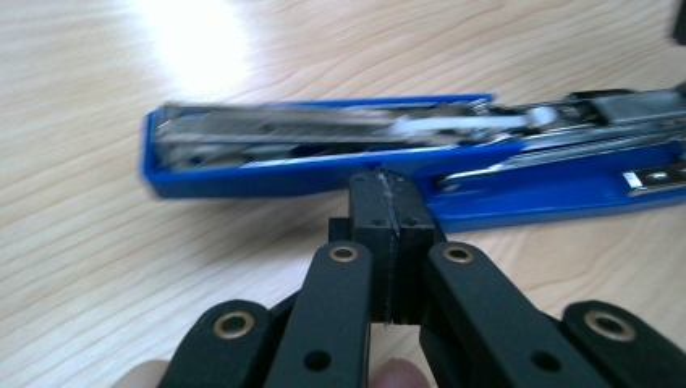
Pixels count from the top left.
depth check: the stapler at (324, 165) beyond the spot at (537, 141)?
No

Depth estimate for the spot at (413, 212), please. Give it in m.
Looks like 0.067 m.

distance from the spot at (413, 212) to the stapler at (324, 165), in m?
About 0.037 m apart.

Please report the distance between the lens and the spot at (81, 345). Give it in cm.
9.6 cm.

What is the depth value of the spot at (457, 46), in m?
Maybe 0.197 m.

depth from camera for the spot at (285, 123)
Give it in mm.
That's 98 mm.

